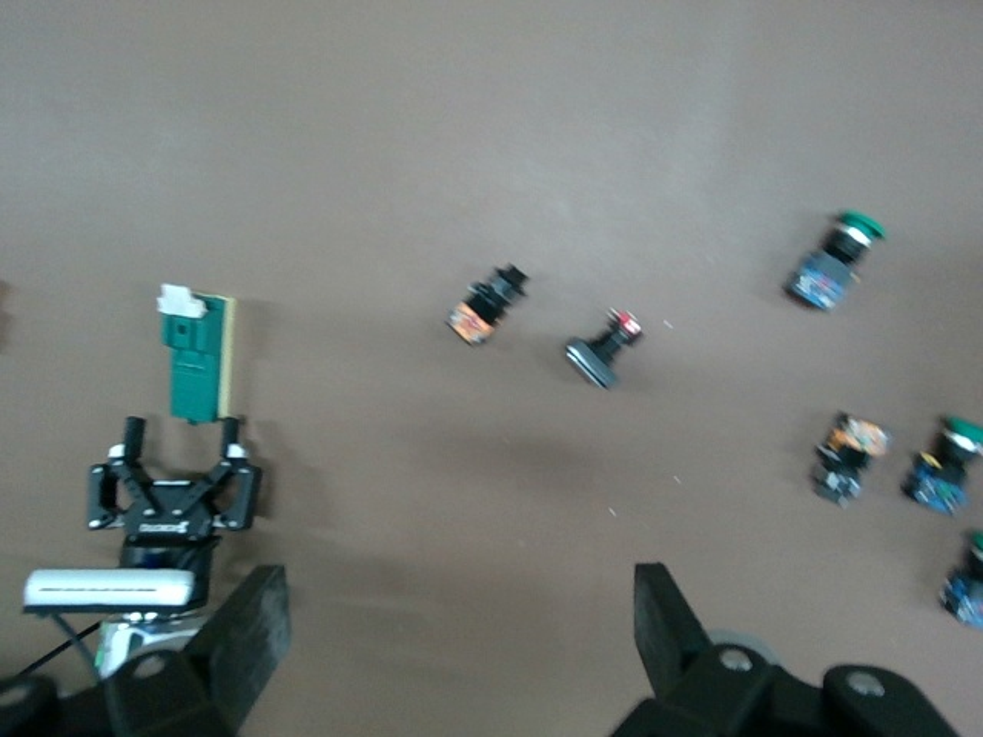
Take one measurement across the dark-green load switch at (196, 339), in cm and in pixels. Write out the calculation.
Physical size ≈ 12.5 cm
Edge pixels: (196, 294), (196, 423)
Apparent size = 423 - 294 = 129 px
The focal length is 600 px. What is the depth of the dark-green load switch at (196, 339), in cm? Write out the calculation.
Depth = focal length * physical size / apparent size = 600 * 12.5 / 129 = 58.1 cm
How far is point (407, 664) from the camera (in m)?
0.62
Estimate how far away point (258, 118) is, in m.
0.54
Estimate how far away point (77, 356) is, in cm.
59.8
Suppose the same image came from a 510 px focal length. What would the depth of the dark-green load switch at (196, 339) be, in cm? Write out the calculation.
Depth = focal length * physical size / apparent size = 510 * 12.5 / 129 = 49.4 cm
